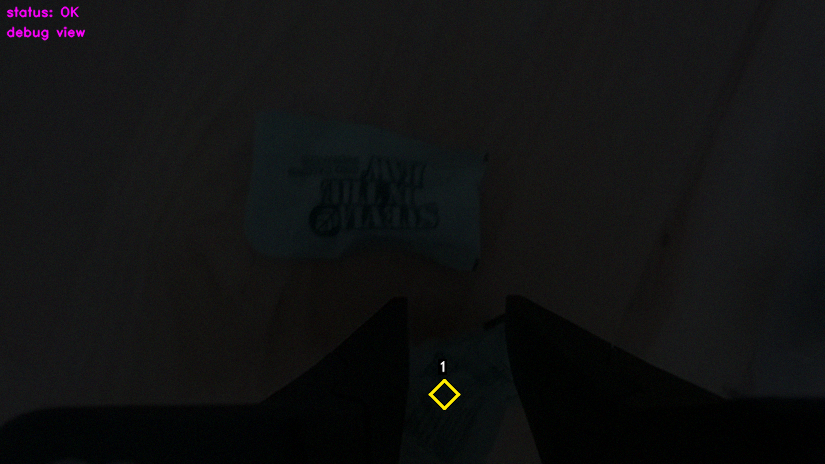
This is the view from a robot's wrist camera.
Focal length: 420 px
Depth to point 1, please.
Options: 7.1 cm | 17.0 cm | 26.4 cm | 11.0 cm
11.0 cm
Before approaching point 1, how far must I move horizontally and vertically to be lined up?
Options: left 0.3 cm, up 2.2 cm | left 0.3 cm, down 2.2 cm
left 0.3 cm, down 2.2 cm
